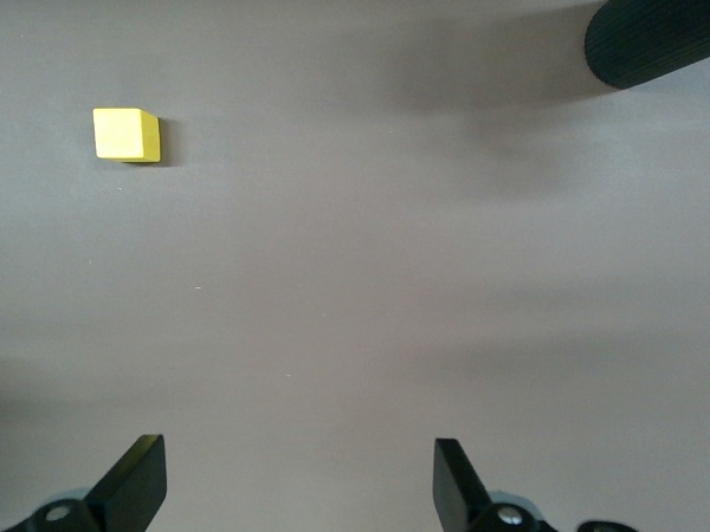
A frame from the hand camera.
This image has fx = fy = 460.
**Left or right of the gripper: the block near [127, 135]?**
left

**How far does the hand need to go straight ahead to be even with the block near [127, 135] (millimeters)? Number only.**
326

